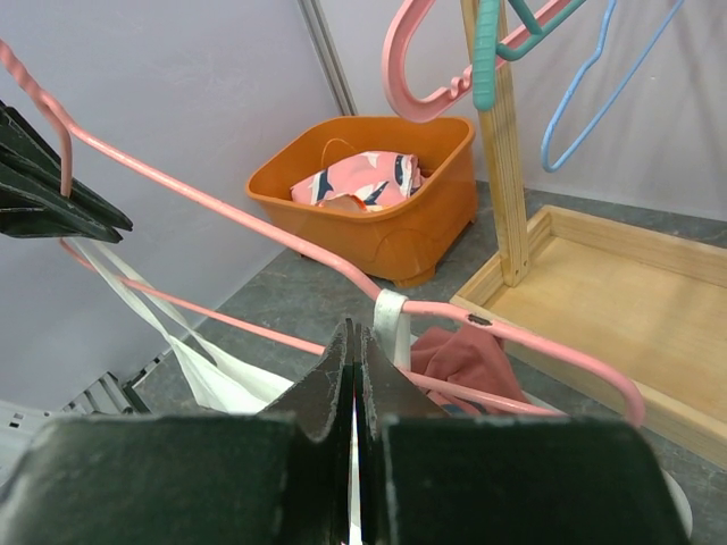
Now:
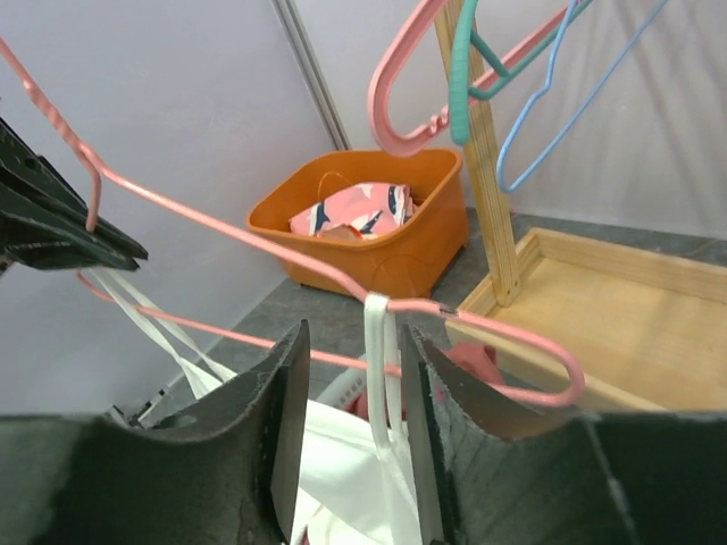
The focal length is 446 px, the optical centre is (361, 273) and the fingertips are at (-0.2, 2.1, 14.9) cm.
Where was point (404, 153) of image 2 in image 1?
[419, 119]
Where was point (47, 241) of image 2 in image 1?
[17, 206]
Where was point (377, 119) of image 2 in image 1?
[392, 79]
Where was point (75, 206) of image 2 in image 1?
[48, 166]
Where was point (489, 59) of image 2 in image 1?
[520, 13]
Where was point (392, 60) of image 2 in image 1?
[412, 9]
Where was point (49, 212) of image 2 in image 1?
[17, 173]
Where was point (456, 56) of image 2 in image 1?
[484, 7]
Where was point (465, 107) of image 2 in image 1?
[492, 67]
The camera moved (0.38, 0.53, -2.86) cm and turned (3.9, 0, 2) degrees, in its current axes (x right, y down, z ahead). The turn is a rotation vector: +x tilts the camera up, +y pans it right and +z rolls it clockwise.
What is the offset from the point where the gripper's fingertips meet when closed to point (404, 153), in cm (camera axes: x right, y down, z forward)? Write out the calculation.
Same point in image 1: (419, 119)
Lens distortion: small
Corrected for the turn = (419, 119) rotated by (-3.9, 0, -2) degrees = (413, 150)
Disparity in x = 413 - 404 = 9 px, too small to triangulate
Estimated depth: about 34.8 cm
Right of the camera = (x - centre x) * depth / focal length = (404 - 361) * 34.8 / 446 = 3.4 cm
Down from the camera = (y - centre y) * depth / focal length = (153 - 273) * 34.8 / 446 = -9.4 cm
Offset = (right, down, depth) - fingertips = (3.4, -9.4, 34.8) - (-0.2, 2.1, 14.9) = (3.6, -11.5, 19.9) cm
Would the fingertips close on that exact spot? no
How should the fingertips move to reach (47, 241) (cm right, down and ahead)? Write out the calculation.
Same point in image 1: (17, 206)
Lens distortion: small
Corrected for the turn = (17, 206) rotated by (-3.9, 0, -2) degrees = (18, 249)
Disparity in x = 18 - 47 = -29 px
Pixels from centre = 18 - 361 = -343 px
Depth = (focal length * move right - pixels from centre * move ahead) / disparity = (446 * 0.38 - (-343) * (-2.86)) / (-29) = (169.48 - 980.98) / (-29) = -811.5 / (-29) = 28.0 cm
Right of the camera: about -20.0 cm
Down from the camera: about -2.1 cm
Offset = (right, down, depth) - fingertips = (-20.0, -2.1, 28.0) - (-0.2, 2.1, 14.9) = (-19.8, -4.2, 13.1) cm
Would the fingertips close on that exact spot? no
